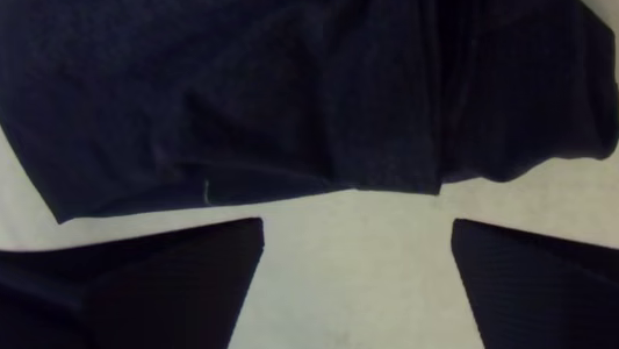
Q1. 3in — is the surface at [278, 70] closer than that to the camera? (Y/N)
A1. N.

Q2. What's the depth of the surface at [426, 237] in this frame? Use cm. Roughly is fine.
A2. Approximately 19cm.

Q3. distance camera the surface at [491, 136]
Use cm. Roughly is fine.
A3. Approximately 13cm.

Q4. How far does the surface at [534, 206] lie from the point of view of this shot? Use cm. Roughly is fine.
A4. Approximately 16cm.

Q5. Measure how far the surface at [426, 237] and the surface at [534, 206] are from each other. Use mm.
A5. Approximately 55mm.

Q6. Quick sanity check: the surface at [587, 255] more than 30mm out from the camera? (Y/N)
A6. Y.

